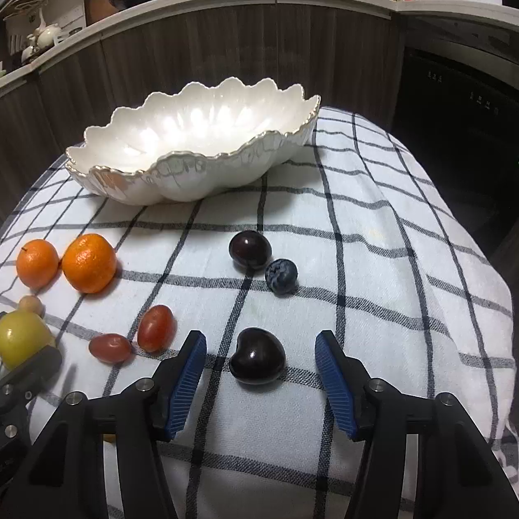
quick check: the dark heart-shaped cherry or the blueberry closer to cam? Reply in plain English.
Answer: For the dark heart-shaped cherry versus the blueberry, closer to the camera is the dark heart-shaped cherry.
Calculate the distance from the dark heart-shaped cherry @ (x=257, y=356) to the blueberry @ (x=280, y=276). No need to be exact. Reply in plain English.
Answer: As the crow flies, the dark heart-shaped cherry to the blueberry is 0.05 meters.
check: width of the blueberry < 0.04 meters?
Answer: Yes
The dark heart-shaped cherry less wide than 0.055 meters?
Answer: Yes
